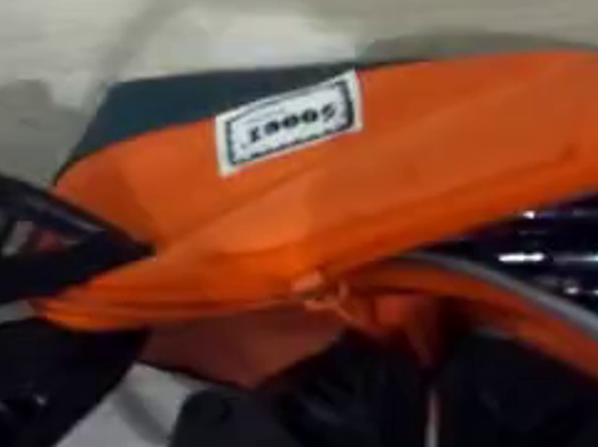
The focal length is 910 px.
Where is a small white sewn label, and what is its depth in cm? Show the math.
Pixel: (291, 120)
Edges: (218, 145), (361, 97)
Apparent size = √((361 − 218)² + (145 − 97)²) = 151 px
Real size ≈ 3.7 cm
Distance = focal length × real size ÷ apparent size = 910 × 3.7 ÷ 151 = 22.3 cm
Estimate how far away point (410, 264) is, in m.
0.189
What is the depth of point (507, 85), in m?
0.199
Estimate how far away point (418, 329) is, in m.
0.190
